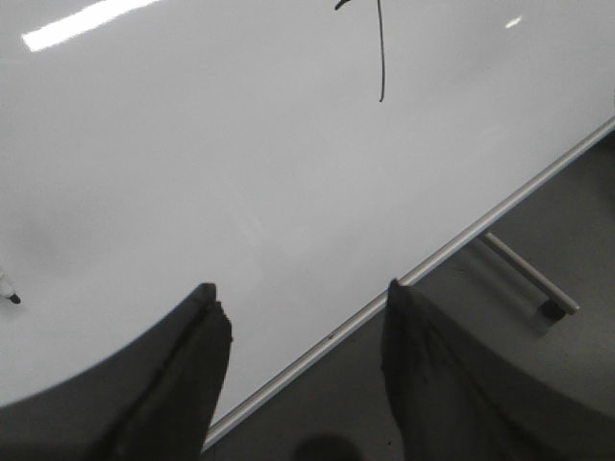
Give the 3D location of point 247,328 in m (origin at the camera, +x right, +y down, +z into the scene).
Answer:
(-0.055, 0.106, 0.427)

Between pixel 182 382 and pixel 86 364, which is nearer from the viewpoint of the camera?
pixel 182 382

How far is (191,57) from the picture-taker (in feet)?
1.135

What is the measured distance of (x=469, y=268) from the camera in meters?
1.245

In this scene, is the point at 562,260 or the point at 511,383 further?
the point at 562,260

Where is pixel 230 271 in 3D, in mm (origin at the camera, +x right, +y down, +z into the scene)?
(-67, 52, 409)

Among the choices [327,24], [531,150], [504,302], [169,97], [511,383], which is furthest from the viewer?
[504,302]

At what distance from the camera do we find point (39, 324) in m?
0.342

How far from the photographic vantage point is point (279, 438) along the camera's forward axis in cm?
99.9

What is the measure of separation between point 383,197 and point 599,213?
3.691 feet

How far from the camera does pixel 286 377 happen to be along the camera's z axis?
17.87 inches

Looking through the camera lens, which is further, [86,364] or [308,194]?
[308,194]

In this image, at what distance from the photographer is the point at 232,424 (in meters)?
0.434

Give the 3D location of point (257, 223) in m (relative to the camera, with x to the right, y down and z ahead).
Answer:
(-0.044, 0.011, 0.410)

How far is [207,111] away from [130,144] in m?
0.062

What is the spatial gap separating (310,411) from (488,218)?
0.672m

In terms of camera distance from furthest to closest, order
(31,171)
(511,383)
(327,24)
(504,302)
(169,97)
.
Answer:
(504,302) > (327,24) > (169,97) > (31,171) > (511,383)

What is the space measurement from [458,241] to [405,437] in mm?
455

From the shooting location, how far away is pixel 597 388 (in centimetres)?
107.3

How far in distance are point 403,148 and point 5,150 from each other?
32.9 centimetres

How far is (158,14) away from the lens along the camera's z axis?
12.88 inches

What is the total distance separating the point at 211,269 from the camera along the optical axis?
0.401 meters

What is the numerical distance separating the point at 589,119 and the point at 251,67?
18.60 inches
